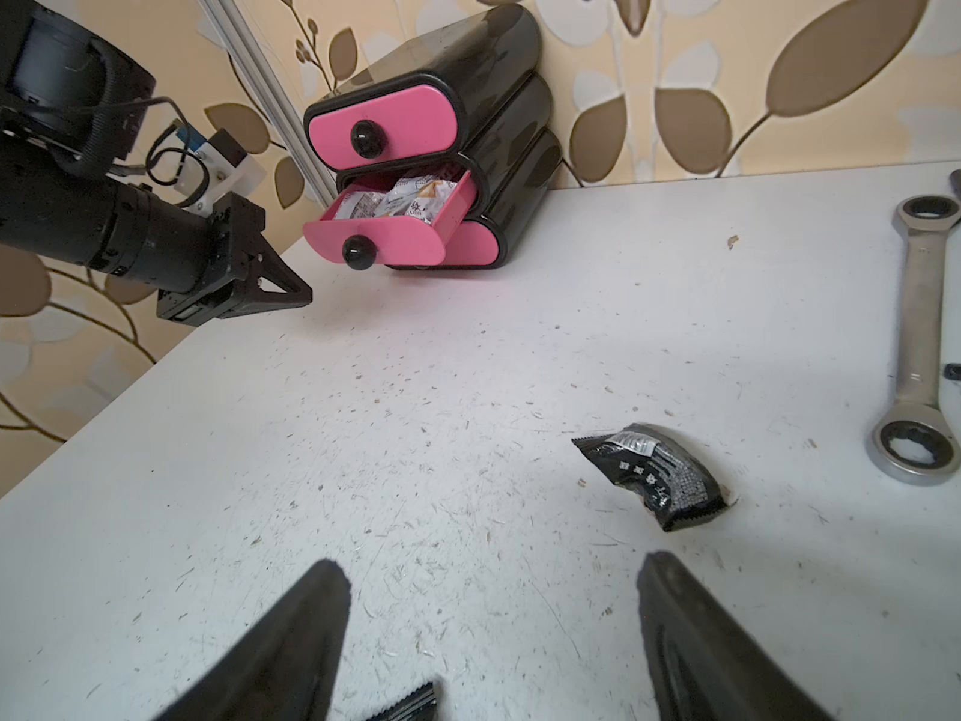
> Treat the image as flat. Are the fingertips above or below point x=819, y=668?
above
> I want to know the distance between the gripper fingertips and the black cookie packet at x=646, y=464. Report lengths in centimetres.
15.6
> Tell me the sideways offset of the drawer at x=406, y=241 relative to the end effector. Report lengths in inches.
3.2 left
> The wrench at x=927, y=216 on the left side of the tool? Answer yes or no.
no
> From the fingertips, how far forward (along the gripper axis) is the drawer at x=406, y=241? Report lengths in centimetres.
34.0
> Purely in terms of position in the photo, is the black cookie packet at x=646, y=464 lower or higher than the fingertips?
higher
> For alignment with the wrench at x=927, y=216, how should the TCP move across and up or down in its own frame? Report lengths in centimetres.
32.6 right, then 4.0 up
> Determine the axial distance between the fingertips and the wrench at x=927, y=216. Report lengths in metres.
0.250
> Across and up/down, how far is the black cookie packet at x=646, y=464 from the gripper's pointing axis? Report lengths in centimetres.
8.8 right, then 6.2 down
